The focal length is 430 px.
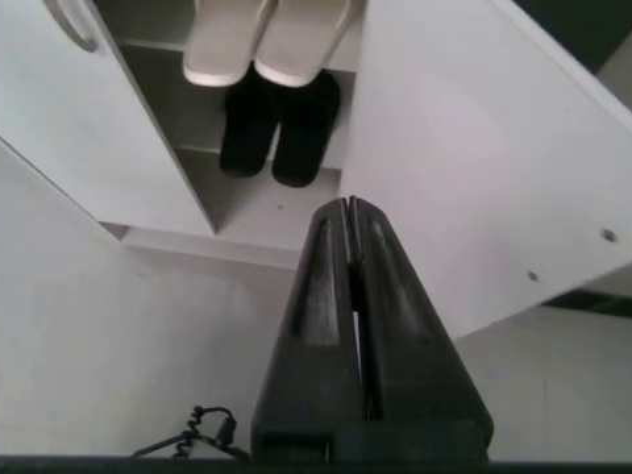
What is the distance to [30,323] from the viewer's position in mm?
959

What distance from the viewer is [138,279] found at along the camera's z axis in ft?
3.204

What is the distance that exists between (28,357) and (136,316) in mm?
244

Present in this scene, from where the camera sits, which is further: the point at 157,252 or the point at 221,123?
the point at 157,252

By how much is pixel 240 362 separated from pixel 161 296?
0.771 ft

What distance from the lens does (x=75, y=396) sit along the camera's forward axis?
910 millimetres

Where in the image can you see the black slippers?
[286,123]

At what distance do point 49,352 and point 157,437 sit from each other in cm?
30.8

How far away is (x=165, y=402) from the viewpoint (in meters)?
0.900

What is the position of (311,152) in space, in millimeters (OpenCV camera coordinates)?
(-8, -135, 682)

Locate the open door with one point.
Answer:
[504,171]

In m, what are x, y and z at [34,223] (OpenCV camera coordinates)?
(-0.689, -0.034, 1.050)

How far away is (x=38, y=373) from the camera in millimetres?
926

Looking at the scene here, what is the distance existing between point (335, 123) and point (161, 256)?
54.9 cm

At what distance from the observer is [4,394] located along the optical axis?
91.7 cm

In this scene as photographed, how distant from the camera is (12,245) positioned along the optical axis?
1.032 m

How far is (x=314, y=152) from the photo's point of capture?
682 mm
